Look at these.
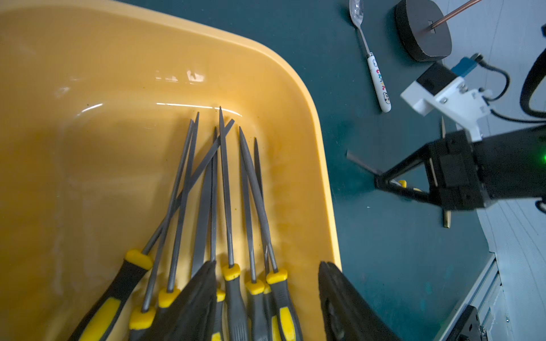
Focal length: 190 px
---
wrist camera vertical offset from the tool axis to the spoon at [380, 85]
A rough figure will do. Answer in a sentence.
Move 0.06 m up.

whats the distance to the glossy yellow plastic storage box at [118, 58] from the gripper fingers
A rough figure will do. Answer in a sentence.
It measures 0.13 m.

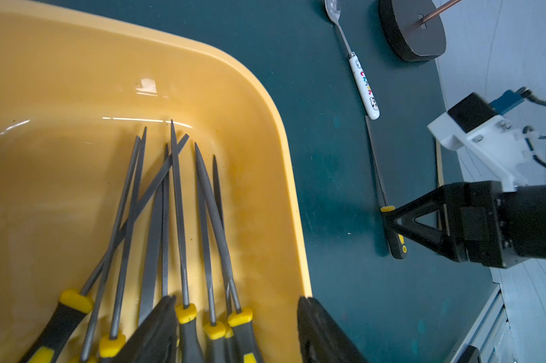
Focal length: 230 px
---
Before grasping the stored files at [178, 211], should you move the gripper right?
No

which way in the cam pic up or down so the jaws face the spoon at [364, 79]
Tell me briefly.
Up, in its own frame.

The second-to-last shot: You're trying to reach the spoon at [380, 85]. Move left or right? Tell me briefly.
Right, I think.

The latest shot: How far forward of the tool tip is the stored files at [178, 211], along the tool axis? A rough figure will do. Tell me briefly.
Estimated 0.07 m.

